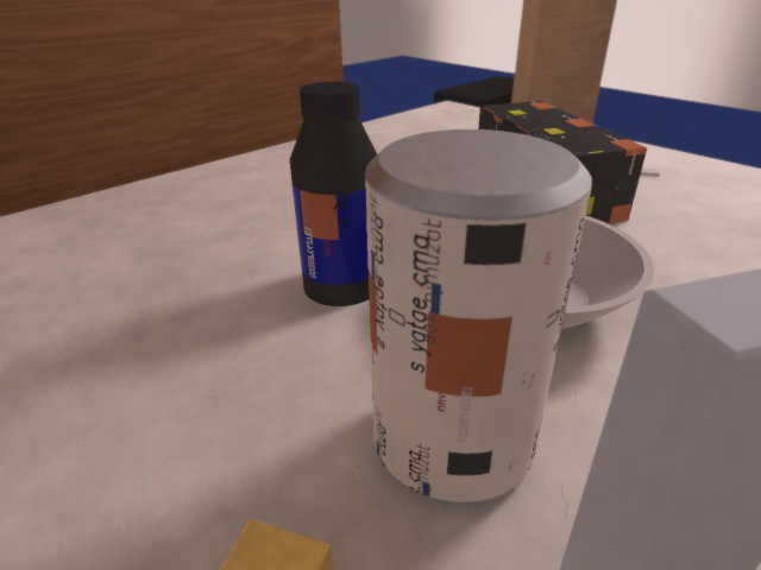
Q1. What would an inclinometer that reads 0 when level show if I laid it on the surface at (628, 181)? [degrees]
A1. 90

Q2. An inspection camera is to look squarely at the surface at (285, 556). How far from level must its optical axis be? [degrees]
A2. 90

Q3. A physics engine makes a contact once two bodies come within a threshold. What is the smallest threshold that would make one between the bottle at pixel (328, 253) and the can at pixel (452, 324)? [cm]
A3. 7.8

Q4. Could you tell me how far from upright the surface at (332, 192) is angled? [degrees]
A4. 1

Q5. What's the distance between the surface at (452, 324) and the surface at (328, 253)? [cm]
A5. 14.9

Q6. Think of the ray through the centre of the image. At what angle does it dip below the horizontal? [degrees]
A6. 32

